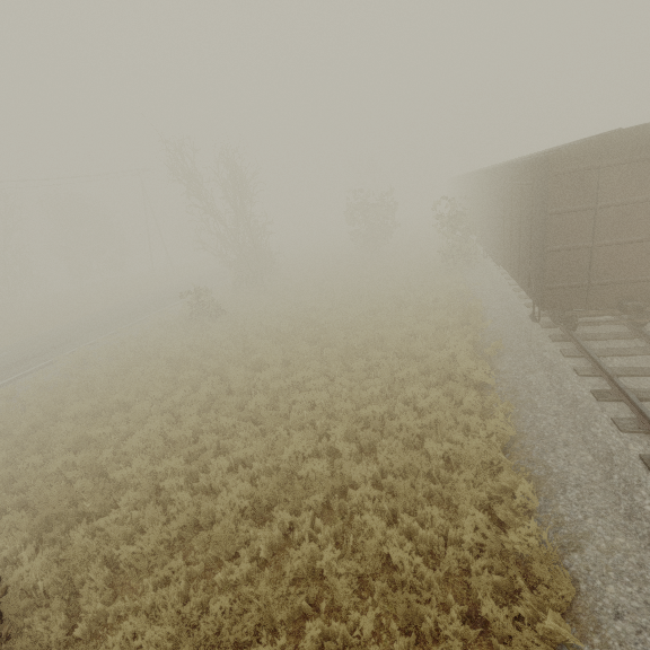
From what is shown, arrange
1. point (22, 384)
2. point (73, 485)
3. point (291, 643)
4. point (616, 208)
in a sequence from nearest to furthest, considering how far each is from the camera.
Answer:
1. point (291, 643)
2. point (73, 485)
3. point (616, 208)
4. point (22, 384)

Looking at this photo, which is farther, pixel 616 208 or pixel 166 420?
pixel 166 420

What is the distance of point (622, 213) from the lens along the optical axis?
842cm

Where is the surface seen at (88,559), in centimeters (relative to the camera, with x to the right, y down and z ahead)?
(-419, 415, 608)

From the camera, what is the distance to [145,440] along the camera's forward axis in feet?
30.9

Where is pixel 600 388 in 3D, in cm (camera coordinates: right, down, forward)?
(585, 137, 785)

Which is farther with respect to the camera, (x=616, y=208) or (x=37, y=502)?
(x=616, y=208)

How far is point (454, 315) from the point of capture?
14262 mm

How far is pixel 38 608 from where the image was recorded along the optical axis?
5.53 meters

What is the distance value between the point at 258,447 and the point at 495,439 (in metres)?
5.01

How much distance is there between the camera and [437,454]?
286 inches

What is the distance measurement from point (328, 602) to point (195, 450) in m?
5.01

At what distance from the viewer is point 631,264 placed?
871 cm

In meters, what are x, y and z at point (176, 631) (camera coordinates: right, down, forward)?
(-2.04, 4.20, 4.71)

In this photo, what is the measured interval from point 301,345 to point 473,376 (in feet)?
20.8

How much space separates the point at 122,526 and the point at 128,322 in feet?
61.2

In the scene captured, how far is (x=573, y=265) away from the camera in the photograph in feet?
29.5

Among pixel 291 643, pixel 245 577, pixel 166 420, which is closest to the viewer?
pixel 291 643

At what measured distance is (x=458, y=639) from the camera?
4187 millimetres

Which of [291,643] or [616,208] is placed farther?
[616,208]
